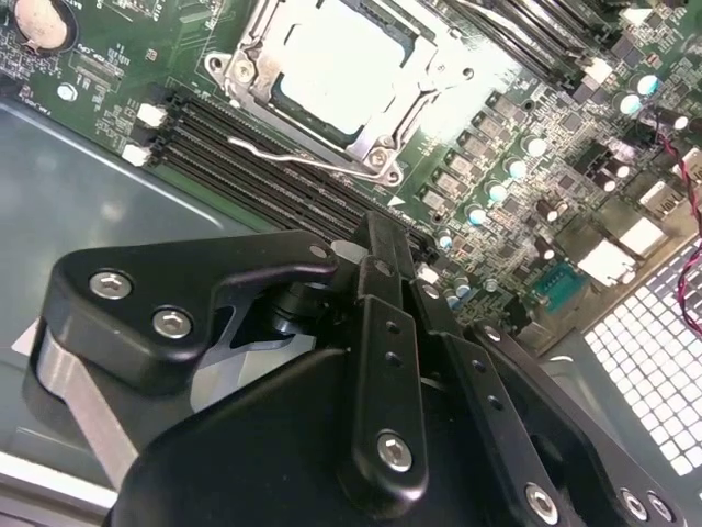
Input: Depth of the cpu at (341, 60) from the viewer, in cm? A rough figure will do. Tell me briefly.
Output: Measured from the camera, the cpu at (341, 60) is 18 cm away.
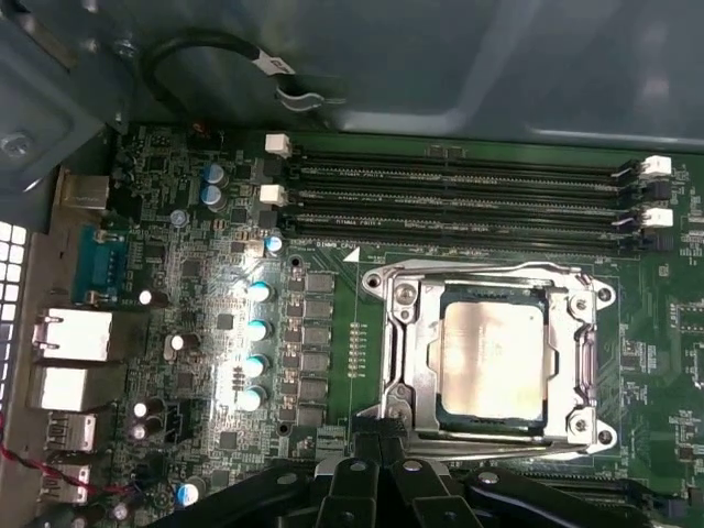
Input: Depth of the cpu at (494, 361) from the viewer, in cm? A rough figure will do. Tell me briefly.
Output: Measured from the camera, the cpu at (494, 361) is 17 cm away.
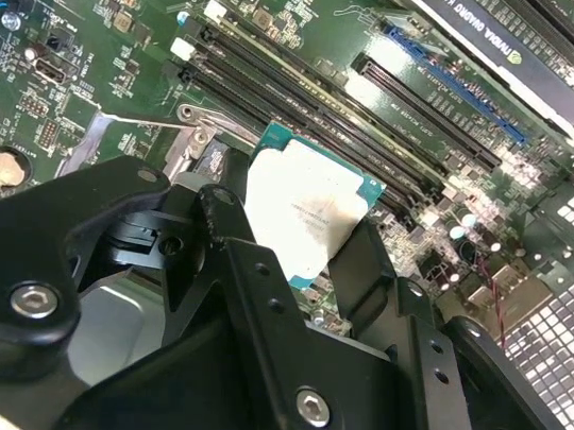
Input: Depth of the cpu at (302, 211) from the viewer, in cm? A rough figure will do. Tell me briefly.
Output: Measured from the camera, the cpu at (302, 211) is 14 cm away.
